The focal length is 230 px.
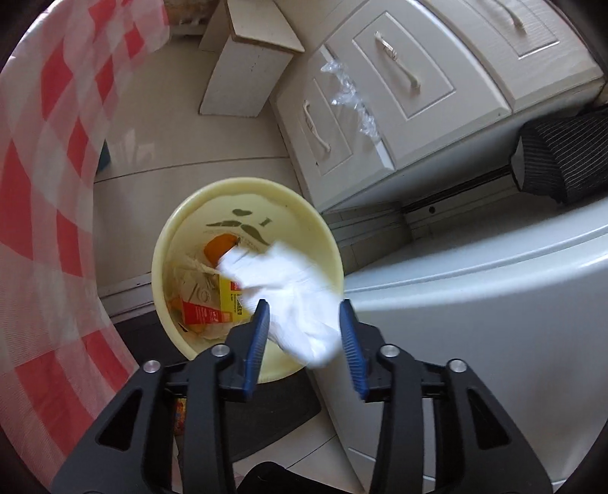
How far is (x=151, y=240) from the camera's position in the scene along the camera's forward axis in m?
0.390

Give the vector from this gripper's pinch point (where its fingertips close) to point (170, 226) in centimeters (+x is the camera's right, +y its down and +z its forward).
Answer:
(-11.9, -5.4, 5.6)

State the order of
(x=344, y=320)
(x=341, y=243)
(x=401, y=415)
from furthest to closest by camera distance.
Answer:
(x=341, y=243)
(x=344, y=320)
(x=401, y=415)

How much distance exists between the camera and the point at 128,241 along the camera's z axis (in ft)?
1.186

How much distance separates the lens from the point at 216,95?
0.454m

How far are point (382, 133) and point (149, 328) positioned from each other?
1.759ft

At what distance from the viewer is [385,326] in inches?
10.33

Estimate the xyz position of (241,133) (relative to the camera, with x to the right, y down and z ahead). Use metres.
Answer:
(-0.161, -0.301, 0.557)

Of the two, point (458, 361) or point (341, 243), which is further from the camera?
point (341, 243)

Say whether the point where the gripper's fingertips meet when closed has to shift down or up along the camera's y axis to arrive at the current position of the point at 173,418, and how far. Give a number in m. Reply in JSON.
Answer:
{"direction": "down", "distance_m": 0.026}

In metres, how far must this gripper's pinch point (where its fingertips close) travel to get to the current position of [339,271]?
0.153

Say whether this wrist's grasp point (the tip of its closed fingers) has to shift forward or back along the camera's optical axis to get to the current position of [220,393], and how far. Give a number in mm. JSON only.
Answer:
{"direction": "back", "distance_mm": 70}

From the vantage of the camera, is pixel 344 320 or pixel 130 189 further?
pixel 130 189

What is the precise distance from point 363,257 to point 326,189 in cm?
30.3

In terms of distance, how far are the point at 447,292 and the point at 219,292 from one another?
29.5 centimetres

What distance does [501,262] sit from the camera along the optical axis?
0.600ft

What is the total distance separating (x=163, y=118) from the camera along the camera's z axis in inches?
17.20

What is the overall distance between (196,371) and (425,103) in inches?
15.37

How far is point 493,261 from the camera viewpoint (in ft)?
0.647

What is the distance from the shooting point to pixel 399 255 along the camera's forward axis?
0.609 metres

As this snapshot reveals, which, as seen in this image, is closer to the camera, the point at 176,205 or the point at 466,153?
the point at 466,153

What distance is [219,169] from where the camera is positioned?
504 mm

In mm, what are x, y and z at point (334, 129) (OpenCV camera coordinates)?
(63, -228, 411)

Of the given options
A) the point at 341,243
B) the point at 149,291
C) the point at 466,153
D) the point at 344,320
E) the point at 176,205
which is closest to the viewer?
the point at 344,320

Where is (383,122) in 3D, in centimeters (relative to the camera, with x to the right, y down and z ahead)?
(13.4, -20.6, 33.3)

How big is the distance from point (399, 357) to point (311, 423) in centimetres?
53.8

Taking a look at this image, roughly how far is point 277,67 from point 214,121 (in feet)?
0.707
